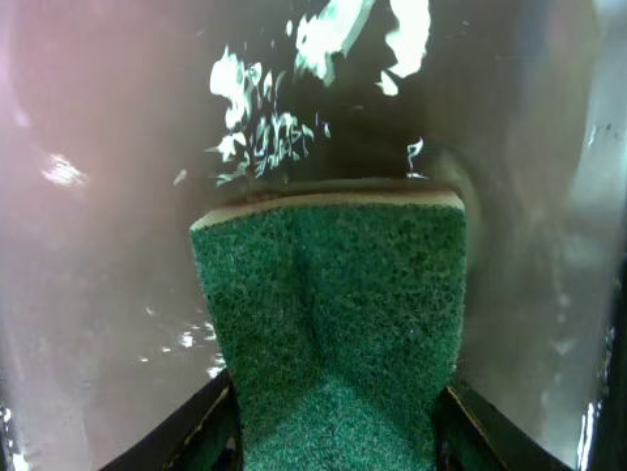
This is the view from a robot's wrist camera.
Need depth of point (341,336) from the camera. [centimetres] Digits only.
8.3

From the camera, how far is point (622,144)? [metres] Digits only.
0.097

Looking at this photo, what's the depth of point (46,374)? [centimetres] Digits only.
12.4

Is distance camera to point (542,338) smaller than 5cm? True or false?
false

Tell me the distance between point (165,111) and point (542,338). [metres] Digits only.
0.114

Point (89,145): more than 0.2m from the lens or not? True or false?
false

